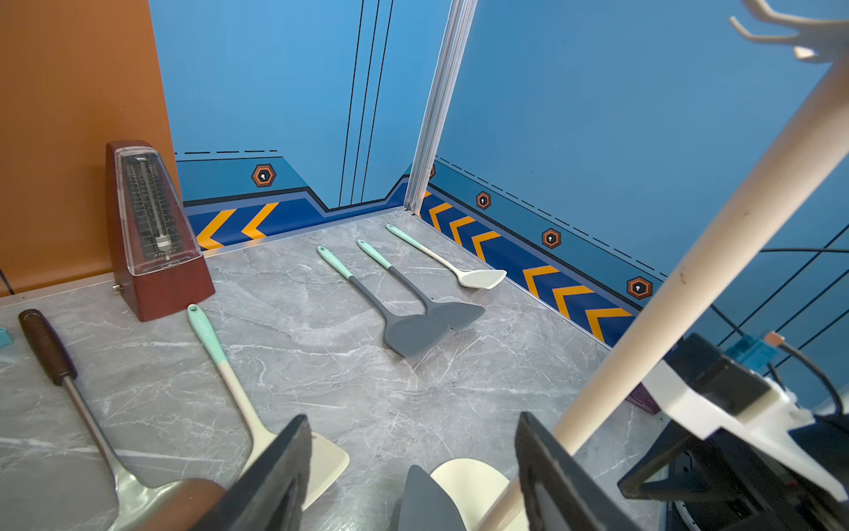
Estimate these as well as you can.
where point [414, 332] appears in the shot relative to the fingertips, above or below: Above
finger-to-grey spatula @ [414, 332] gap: 15.2 inches
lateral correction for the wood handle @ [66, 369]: Left
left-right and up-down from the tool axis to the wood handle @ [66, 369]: 14.3 inches left; 5.8 inches down
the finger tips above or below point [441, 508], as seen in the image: Above
